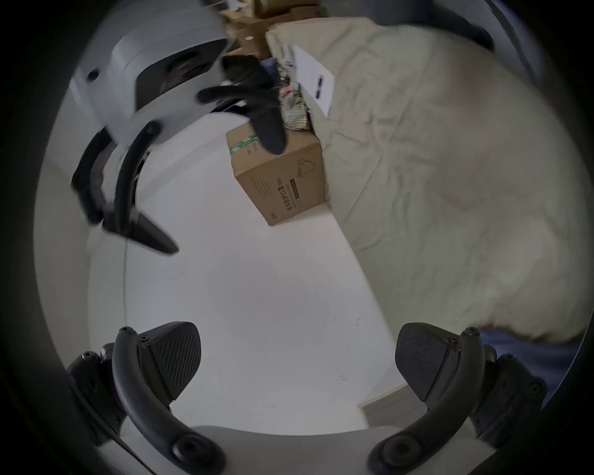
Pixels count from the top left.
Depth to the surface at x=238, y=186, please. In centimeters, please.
154.2 cm

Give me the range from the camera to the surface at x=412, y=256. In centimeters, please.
47.5 cm

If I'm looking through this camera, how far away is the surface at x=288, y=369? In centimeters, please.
96.1 cm

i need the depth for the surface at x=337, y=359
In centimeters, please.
94.3 cm

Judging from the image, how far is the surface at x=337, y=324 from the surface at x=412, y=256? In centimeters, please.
75.3 cm

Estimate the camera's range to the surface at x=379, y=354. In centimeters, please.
90.2 cm

